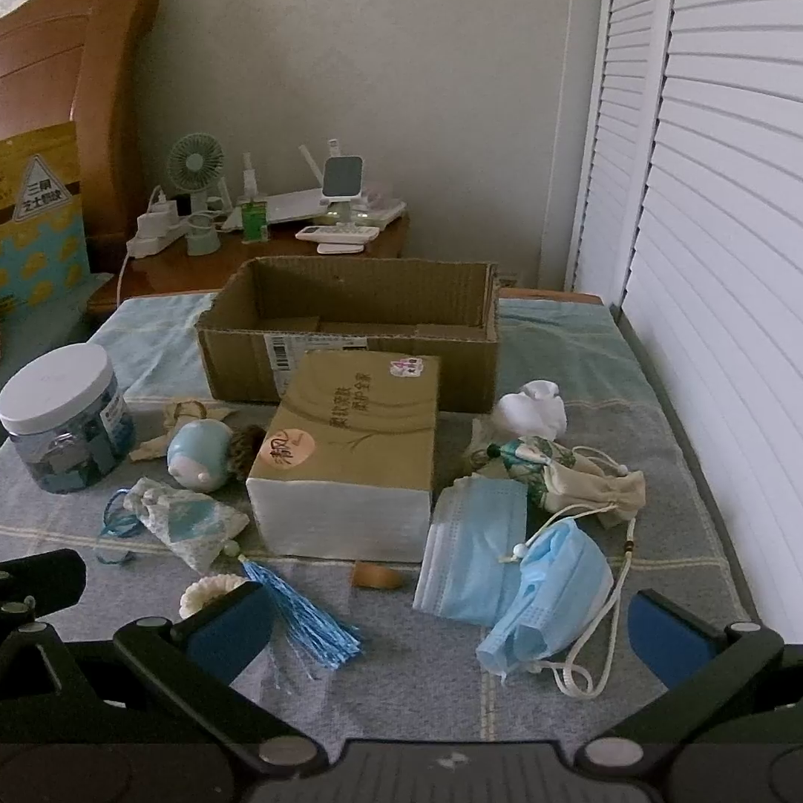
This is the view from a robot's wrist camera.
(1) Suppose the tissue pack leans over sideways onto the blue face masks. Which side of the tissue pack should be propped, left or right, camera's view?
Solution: Right.
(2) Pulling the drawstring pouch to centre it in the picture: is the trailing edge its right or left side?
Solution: Right.
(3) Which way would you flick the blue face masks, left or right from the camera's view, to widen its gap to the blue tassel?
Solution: Right.
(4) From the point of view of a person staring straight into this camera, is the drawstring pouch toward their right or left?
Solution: Left.
